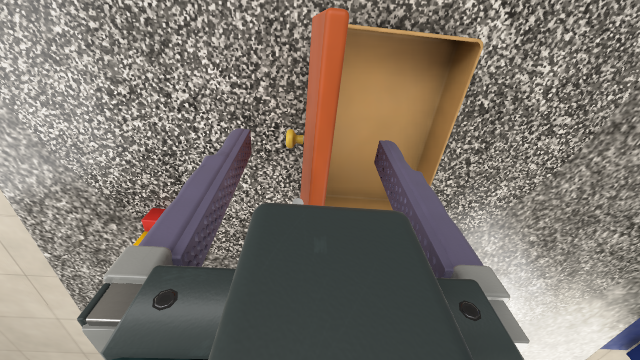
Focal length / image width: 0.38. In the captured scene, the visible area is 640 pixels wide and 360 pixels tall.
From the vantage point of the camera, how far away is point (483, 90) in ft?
1.011

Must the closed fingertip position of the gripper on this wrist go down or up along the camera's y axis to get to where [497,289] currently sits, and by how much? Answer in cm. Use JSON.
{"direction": "down", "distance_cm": 5.4}

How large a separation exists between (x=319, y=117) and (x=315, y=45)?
6.0cm

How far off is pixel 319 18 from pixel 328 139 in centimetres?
5.6

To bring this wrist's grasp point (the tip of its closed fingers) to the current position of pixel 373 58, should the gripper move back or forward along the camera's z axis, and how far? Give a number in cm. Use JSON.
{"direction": "forward", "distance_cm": 11.8}

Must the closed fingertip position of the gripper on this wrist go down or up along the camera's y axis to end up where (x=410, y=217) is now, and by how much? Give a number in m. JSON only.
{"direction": "down", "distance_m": 0.038}

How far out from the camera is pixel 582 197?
1.286ft

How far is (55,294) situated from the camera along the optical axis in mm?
1764

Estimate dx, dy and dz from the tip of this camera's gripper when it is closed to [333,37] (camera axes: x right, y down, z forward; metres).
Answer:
(0.008, -0.026, -0.081)

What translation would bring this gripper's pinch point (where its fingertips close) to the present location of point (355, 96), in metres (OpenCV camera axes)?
(0.045, -0.078, 0.139)

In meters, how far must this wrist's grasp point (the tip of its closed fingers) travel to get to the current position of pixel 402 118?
0.194

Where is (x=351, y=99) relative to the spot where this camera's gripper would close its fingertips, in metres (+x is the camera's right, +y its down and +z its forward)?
(0.041, -0.074, 0.141)

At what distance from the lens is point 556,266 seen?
473mm

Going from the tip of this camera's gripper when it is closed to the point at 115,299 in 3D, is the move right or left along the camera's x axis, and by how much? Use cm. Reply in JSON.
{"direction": "left", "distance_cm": 4.6}

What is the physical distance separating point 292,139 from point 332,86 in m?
0.176

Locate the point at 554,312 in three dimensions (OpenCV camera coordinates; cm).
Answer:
(49.9, 28.2, 54.9)

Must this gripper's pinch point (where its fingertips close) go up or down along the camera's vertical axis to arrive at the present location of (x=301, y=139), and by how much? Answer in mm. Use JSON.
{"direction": "up", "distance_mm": 21}

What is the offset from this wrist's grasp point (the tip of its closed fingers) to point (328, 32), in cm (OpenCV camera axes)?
(0.6, -2.7, -8.2)

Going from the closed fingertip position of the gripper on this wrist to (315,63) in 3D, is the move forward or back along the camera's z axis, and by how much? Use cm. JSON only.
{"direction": "back", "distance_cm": 4.0}

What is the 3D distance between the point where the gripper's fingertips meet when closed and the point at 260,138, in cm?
18.8
